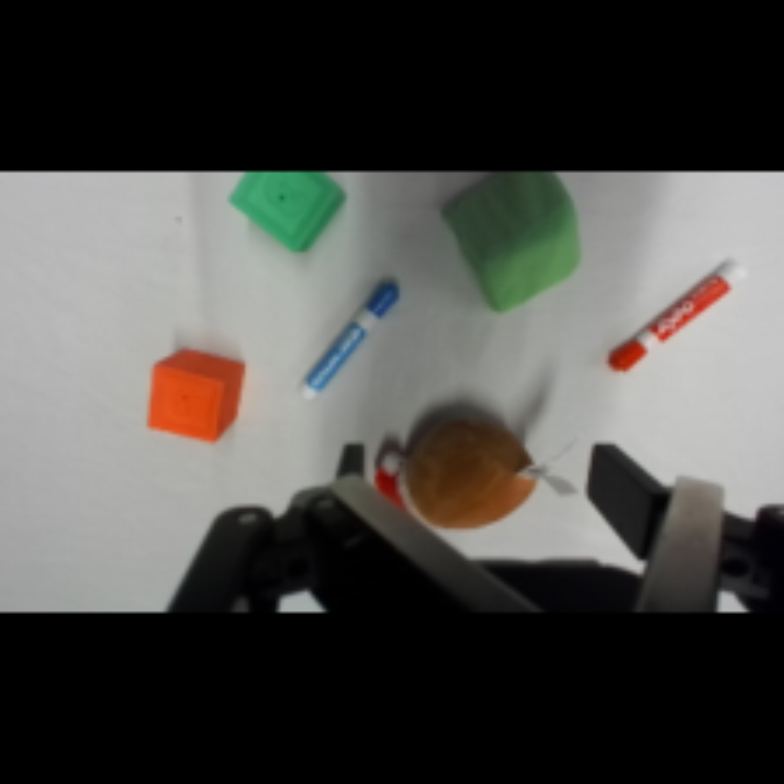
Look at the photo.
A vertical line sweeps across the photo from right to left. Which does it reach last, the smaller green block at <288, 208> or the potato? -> The smaller green block
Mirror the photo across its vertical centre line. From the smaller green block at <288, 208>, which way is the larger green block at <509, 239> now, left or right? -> Left
